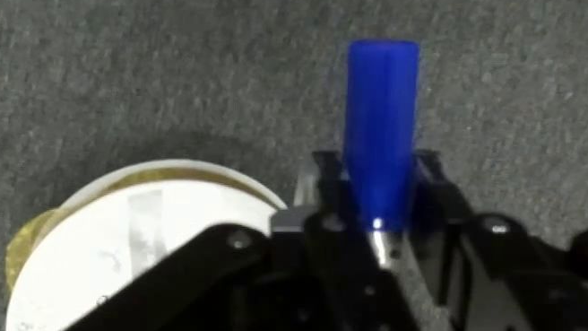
the blue-capped marker @ [383, 58] len: 0.045 m.
the blue-capped marker @ [383, 58] width estimate: 0.016 m.
depth at the blue-capped marker @ [383, 58]: 0.153 m.
